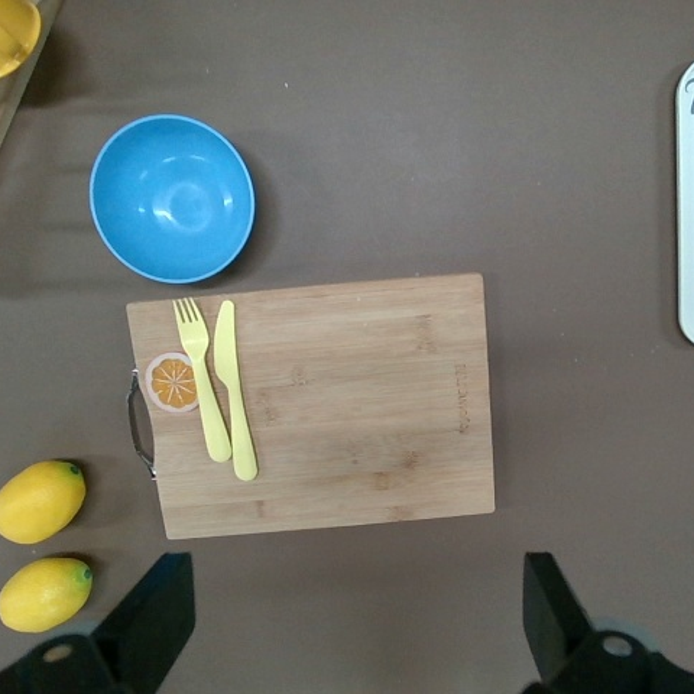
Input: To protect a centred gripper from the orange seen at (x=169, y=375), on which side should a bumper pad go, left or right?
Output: left
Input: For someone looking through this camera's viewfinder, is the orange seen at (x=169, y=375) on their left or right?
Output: left
